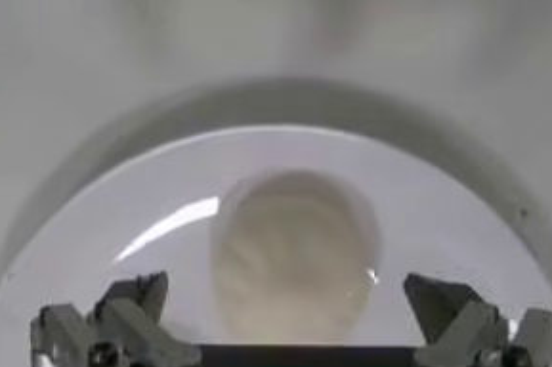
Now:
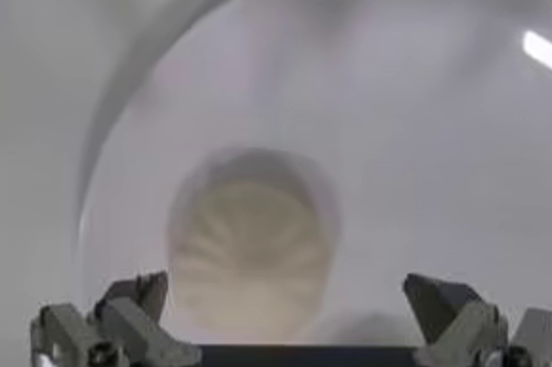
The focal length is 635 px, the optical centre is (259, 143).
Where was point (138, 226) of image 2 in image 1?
out of view
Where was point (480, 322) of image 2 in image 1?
on the gripper
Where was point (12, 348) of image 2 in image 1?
out of view
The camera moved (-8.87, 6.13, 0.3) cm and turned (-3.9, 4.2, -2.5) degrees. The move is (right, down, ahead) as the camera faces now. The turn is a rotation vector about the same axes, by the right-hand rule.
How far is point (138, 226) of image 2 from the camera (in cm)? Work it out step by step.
In image 1: out of view, so can't triangulate
Depth by eye ≈ 31.1 cm
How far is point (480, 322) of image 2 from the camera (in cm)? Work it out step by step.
In image 1: it moves with the camera, so can't triangulate
Depth by eye ≈ 17.2 cm
